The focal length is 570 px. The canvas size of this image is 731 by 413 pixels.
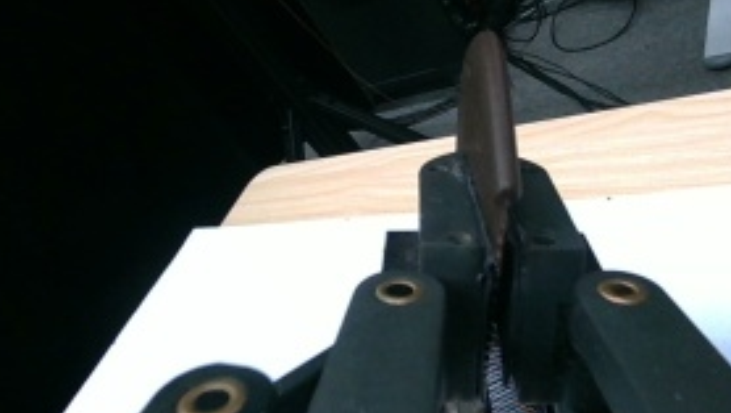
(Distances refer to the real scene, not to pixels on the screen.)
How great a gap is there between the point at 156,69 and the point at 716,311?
1.384 metres

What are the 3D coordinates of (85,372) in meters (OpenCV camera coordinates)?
(-0.545, 0.324, 1.211)

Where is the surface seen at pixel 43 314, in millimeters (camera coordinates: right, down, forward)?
(-600, 200, 1158)

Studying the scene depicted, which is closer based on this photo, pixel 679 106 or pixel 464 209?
pixel 464 209

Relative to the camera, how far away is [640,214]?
28.4 centimetres

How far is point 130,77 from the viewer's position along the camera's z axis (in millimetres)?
1342

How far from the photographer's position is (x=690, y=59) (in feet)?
4.039

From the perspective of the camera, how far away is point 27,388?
1.129 metres

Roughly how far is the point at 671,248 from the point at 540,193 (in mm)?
206

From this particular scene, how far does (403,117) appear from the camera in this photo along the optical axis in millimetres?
1735

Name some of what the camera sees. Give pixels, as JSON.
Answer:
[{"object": "comb", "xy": [487, 122]}]

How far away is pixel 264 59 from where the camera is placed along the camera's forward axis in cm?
140.1

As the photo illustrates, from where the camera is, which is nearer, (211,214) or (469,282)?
(469,282)

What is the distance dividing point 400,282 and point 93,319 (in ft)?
4.256

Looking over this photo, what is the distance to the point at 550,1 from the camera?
5.703ft

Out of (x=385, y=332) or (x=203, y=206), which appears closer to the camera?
(x=385, y=332)

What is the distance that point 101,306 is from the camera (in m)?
1.247

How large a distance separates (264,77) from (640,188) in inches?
48.56
